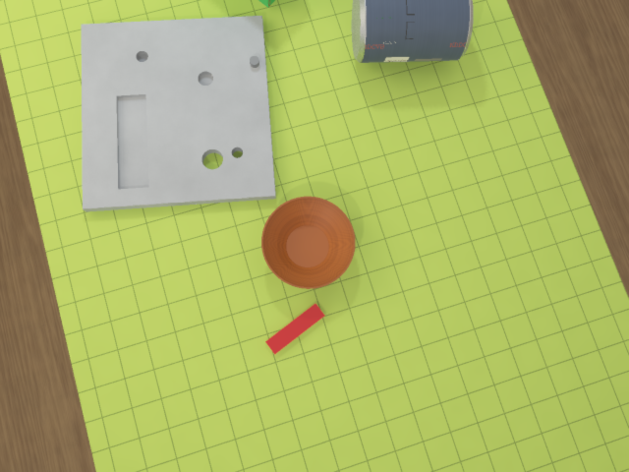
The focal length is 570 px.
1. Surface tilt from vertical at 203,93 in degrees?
90
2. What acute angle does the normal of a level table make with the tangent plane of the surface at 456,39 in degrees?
33
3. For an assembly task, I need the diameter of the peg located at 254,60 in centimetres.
1.0
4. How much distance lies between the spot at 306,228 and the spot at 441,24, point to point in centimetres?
23.6
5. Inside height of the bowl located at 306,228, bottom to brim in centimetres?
2.4
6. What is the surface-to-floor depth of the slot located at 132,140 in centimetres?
0.5
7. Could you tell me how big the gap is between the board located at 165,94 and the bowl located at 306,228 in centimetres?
2.2
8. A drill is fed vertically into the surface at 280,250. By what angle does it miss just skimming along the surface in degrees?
44
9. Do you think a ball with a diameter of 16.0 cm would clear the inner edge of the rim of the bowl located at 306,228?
No.
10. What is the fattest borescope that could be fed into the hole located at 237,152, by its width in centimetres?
1.2
